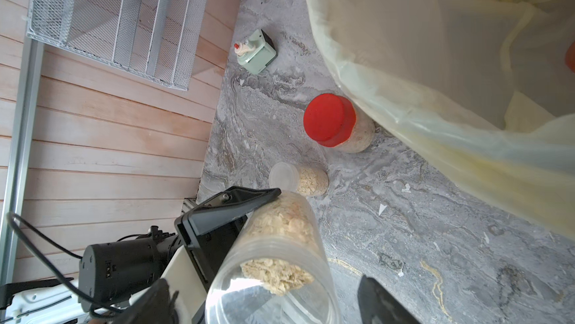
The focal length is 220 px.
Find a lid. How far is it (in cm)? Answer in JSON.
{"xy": [283, 174], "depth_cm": 37.2}
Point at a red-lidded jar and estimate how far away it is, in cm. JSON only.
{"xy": [338, 125], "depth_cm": 29.9}
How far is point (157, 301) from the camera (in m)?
0.08
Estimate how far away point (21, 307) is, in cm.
31.4
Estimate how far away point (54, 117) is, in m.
0.53
